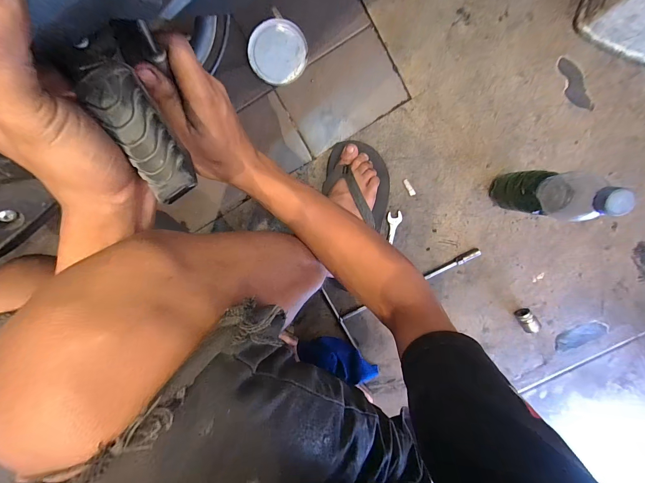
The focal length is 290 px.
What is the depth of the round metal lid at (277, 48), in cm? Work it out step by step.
Edges: (276, 18), (276, 86)
Real span: about 12.0 cm
Span in the image = 86 - 18 = 68 px
Depth = focal length * real span / span in the image = 290 * 12.0 / 68 = 51.2 cm
